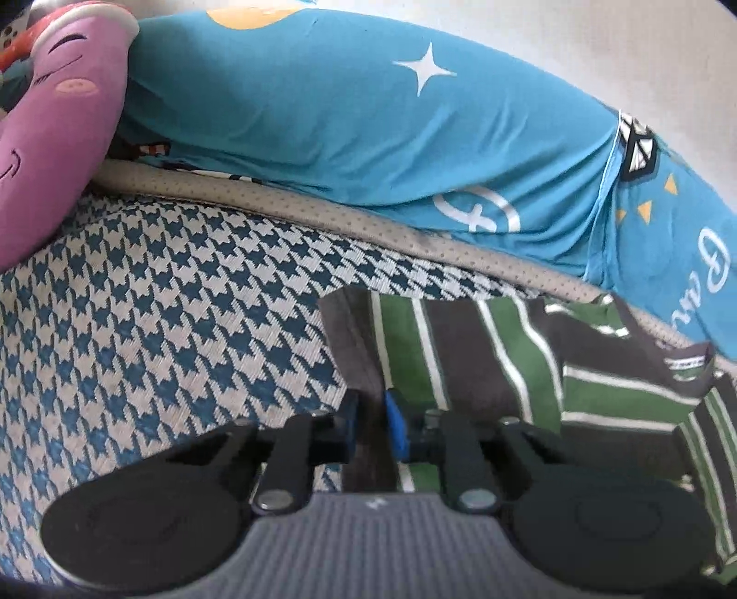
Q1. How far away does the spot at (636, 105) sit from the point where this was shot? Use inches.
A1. Approx. 9.3 inches

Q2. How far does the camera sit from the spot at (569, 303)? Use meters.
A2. Approx. 0.244 meters

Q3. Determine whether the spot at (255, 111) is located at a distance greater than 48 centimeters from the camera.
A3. No

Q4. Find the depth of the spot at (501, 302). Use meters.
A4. Approx. 0.233 meters

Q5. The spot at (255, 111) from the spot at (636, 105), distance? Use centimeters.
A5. Approx. 38.6 centimeters

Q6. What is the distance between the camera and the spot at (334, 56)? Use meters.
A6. Approx. 0.215 meters

